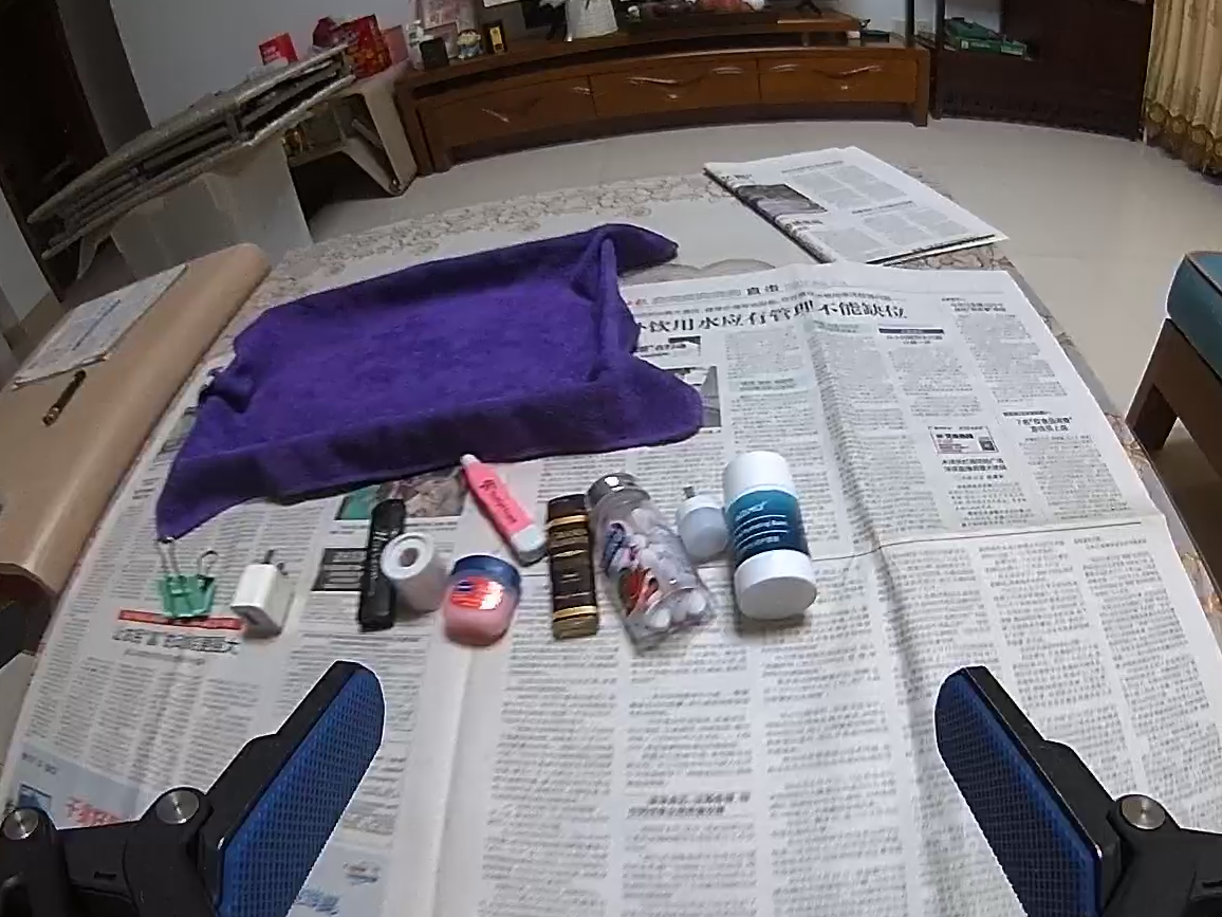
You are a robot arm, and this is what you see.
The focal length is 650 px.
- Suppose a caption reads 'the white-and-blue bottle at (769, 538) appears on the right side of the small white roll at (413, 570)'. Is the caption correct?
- yes
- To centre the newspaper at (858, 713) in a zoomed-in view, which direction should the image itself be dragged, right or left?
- left
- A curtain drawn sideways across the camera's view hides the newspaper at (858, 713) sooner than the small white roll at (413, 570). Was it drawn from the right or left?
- right
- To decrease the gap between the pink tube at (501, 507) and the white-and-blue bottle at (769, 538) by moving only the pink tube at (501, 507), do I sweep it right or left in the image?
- right
